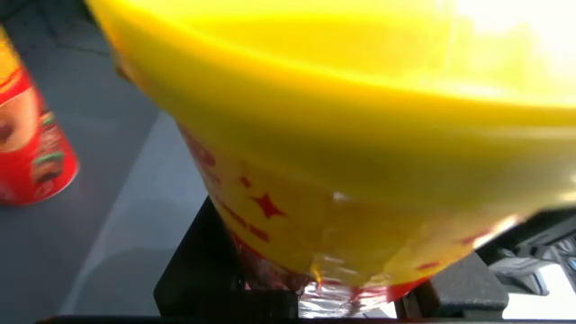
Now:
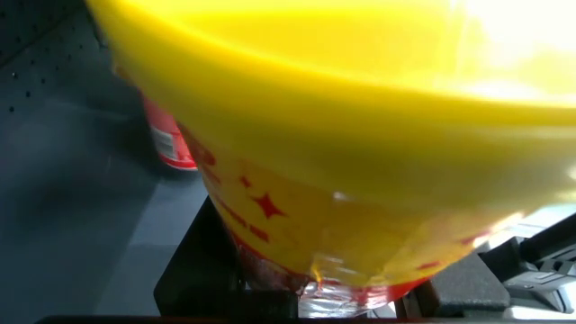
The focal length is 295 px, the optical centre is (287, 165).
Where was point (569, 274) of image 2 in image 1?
[544, 258]
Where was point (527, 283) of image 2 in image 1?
[506, 269]
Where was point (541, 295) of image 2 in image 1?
[519, 280]
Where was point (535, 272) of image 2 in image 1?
[513, 258]
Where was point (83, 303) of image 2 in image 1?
out of view
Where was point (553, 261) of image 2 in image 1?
[530, 247]
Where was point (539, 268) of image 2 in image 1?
[516, 254]
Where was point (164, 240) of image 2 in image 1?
[127, 249]
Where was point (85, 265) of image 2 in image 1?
[38, 283]
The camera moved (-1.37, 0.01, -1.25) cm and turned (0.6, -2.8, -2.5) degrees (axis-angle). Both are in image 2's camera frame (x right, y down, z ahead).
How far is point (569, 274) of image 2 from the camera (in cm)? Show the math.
Same point in image 1: (544, 258)
Lens distortion: small
Corrected for the turn = (544, 258) rotated by (-0.6, 2.8, 2.5) degrees = (567, 278)
Disparity in y = 278 - 274 = 4 px, too small to triangulate
Depth ≈ 36.8 cm
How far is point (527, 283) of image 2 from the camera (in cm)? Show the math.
Same point in image 1: (506, 269)
Lens distortion: small
Corrected for the turn = (506, 269) rotated by (-0.6, 2.8, 2.5) degrees = (525, 287)
Disparity in y = 287 - 283 = 4 px, too small to triangulate
Depth ≈ 39.0 cm
